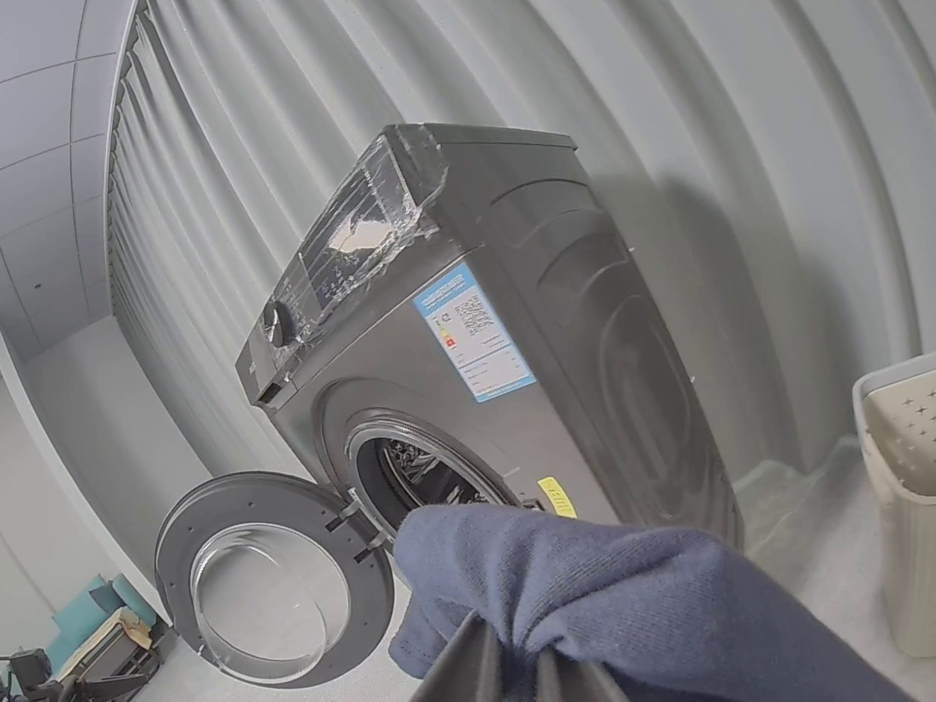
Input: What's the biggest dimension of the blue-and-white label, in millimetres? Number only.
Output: 109
